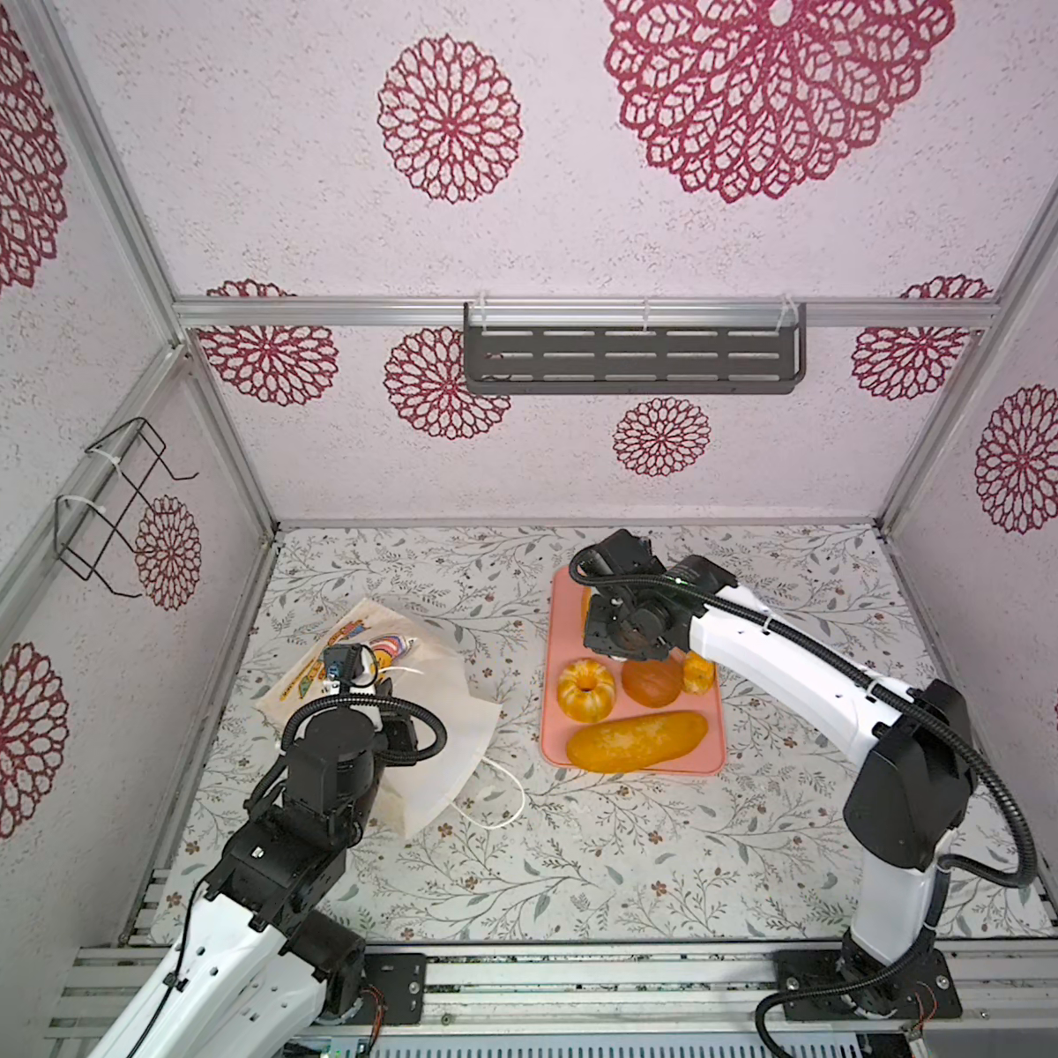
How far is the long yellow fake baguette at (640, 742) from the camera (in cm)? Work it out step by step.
Edge pixels: (570, 759), (710, 724)
Real span ≈ 20.7 cm
Span in the image = √((710 - 570)² + (759 - 724)²) = 144 px
Focal length ≈ 660 px
Depth = focal length · real span / span in the image = 660 · 20.7 / 144 = 94.9 cm
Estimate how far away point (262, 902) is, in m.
0.503
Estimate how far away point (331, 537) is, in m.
1.227
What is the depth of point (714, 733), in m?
0.958
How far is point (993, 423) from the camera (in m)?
1.007
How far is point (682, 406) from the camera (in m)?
1.100
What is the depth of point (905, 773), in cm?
45.8
